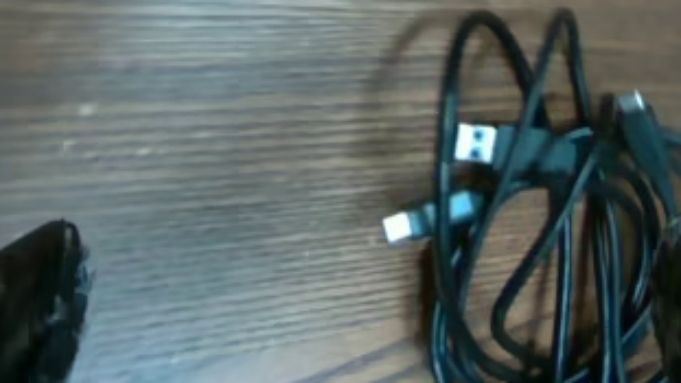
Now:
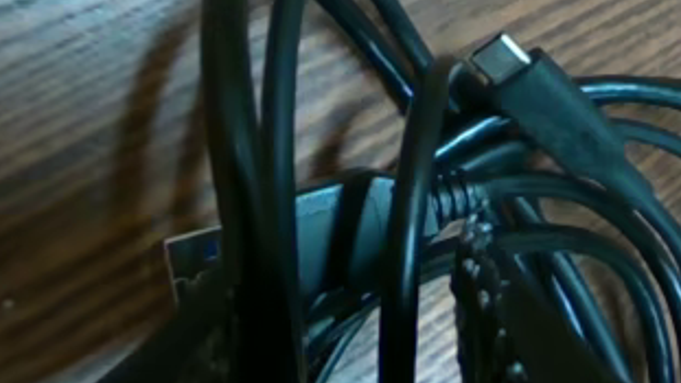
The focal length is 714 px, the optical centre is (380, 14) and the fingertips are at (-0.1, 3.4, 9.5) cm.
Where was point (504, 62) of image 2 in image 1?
[631, 105]
